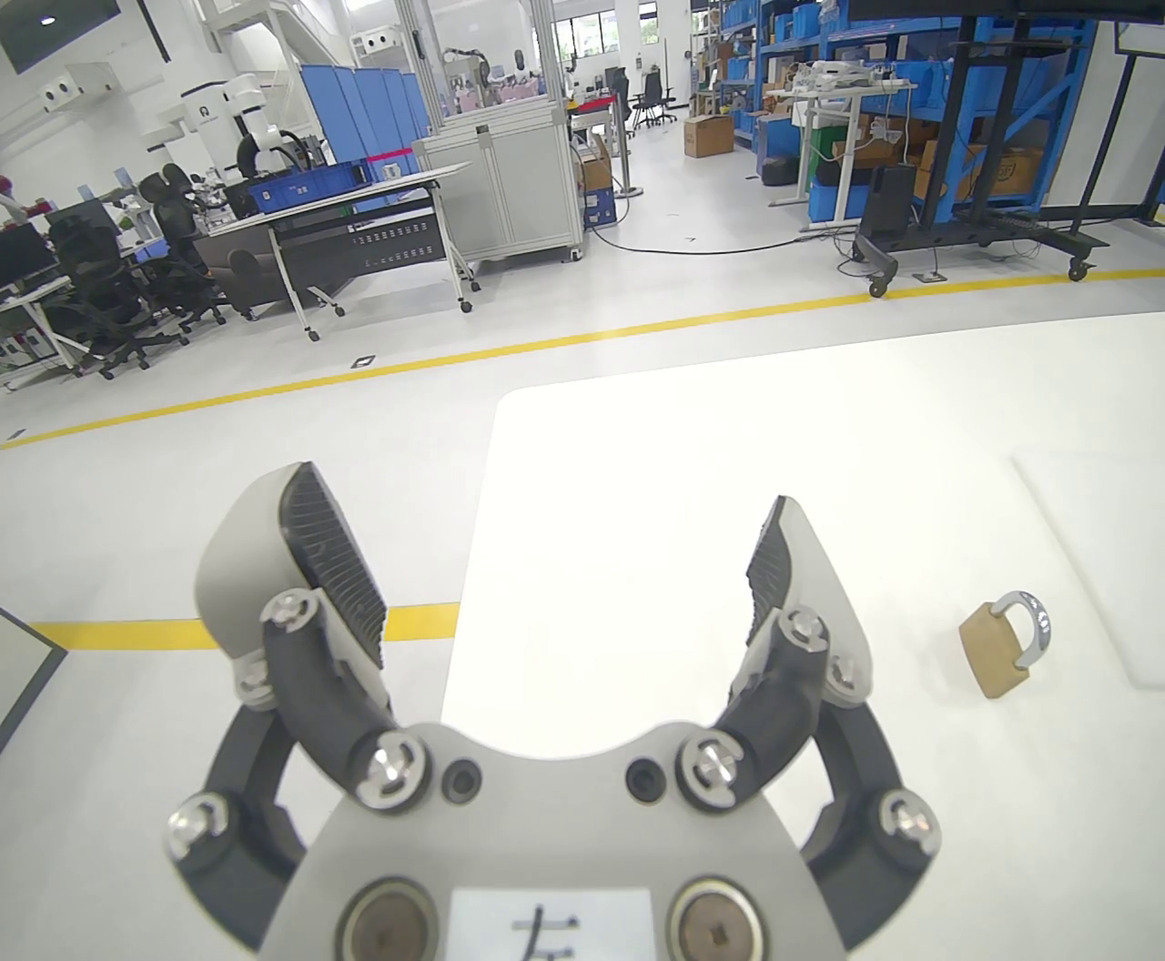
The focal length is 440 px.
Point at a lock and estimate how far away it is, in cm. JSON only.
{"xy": [996, 648], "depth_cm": 22.6}
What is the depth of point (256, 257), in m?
2.996
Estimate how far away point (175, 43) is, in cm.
470.3
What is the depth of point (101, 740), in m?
1.030
